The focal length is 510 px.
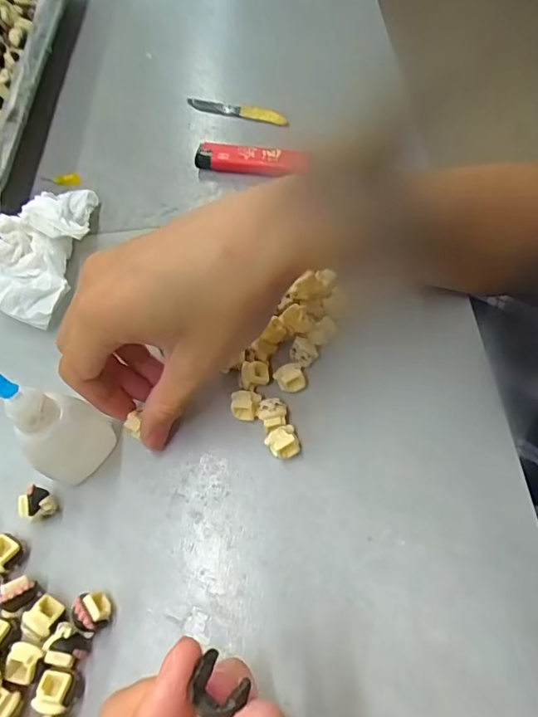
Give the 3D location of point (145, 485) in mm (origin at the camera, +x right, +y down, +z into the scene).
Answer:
(-60, 62, 250)

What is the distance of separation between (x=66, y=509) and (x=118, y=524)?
2.8 cm

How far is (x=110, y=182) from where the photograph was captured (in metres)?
0.35

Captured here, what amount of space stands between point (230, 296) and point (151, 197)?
0.18 meters

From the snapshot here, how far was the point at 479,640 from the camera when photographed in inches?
8.20

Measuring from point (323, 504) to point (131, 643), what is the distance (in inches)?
4.00

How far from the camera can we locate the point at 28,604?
22.3 centimetres

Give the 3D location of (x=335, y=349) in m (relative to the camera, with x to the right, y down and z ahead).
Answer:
(0.035, -0.005, 0.275)

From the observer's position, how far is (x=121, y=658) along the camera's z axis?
21.6cm

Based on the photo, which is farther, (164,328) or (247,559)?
(247,559)

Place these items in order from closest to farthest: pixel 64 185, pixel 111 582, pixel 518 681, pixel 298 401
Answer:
1. pixel 518 681
2. pixel 111 582
3. pixel 298 401
4. pixel 64 185

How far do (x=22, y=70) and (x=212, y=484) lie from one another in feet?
1.10

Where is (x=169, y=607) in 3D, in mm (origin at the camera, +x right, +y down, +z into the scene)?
(-43, 109, 225)

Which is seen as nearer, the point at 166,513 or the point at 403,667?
the point at 403,667

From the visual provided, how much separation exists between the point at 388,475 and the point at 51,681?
0.17 metres

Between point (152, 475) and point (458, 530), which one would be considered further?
point (152, 475)

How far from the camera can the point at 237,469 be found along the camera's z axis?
252mm

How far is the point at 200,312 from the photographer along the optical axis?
20.3 centimetres

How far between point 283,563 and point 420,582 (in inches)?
2.33

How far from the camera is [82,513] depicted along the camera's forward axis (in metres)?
0.25

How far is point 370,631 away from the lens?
214 mm

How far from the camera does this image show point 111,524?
0.24 metres

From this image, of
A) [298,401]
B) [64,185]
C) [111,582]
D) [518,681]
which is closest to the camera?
[518,681]
